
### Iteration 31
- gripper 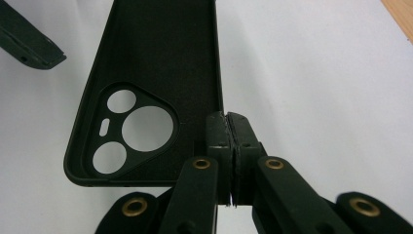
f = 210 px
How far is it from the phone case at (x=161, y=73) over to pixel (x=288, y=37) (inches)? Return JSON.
{"answer_in": 8.1}

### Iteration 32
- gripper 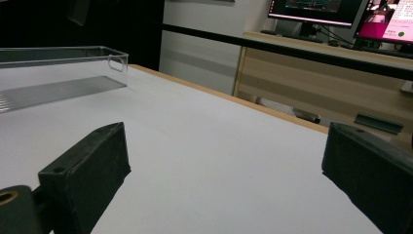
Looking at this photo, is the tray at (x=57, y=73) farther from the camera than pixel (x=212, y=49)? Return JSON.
{"answer": false}
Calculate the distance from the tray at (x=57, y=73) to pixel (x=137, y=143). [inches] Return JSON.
{"answer_in": 8.1}

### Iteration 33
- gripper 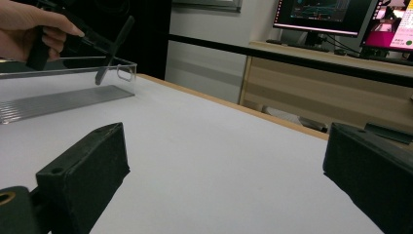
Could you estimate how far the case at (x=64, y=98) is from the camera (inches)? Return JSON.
{"answer_in": 14.7}
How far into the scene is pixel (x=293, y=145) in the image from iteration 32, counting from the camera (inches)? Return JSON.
{"answer_in": 13.7}
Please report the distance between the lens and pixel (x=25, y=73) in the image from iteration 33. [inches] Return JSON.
{"answer_in": 12.5}
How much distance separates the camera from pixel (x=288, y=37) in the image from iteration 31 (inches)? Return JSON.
{"answer_in": 10.3}
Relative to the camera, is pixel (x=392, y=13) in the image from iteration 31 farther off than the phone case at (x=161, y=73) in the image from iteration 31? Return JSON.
{"answer": true}
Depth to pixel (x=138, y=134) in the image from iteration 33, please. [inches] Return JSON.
{"answer_in": 13.3}
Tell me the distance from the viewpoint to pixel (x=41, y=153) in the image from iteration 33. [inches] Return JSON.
{"answer_in": 10.3}
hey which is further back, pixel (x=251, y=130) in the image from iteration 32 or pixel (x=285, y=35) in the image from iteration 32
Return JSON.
{"answer": "pixel (x=285, y=35) in the image from iteration 32"}
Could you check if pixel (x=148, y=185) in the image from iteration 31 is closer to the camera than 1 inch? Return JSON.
{"answer": false}
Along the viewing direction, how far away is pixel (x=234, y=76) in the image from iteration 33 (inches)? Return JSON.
{"answer_in": 62.5}
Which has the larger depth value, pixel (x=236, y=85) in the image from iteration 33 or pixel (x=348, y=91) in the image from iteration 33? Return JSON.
{"answer": "pixel (x=236, y=85) in the image from iteration 33"}
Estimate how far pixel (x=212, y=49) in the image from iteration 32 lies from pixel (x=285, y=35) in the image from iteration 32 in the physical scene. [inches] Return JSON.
{"answer_in": 21.0}
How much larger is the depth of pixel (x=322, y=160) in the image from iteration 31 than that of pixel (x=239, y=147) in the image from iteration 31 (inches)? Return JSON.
{"answer_in": 5.4}
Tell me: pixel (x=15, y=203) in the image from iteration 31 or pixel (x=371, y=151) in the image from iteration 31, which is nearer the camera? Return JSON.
{"answer": "pixel (x=15, y=203) in the image from iteration 31"}
